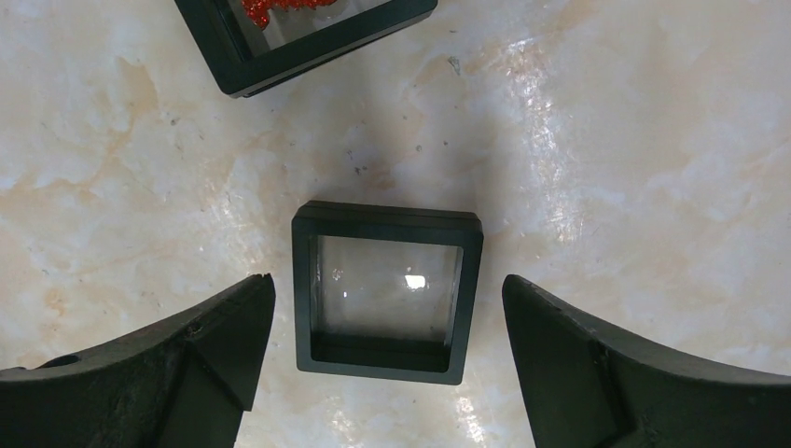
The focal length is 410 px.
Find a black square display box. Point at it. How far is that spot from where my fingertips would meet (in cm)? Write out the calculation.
Where the fingertips would meet: pixel (385, 282), depth ~ 14.9 cm
Black square display box: pixel (410, 349), depth ~ 17.6 cm
Ahead = object depth - fingertip depth = 17.6 - 14.9 = 2.7 cm
Right of the fingertips ~ 1.1 cm
Down from the fingertips ~ 3.3 cm
Distance = sqrt(ahead**2 + right**2 + down**2) = sqrt(2.7**2 + 1.1**2 + 3.3**2) = 4.4 cm
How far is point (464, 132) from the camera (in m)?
0.149
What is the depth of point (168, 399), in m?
0.080
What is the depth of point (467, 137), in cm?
15.0
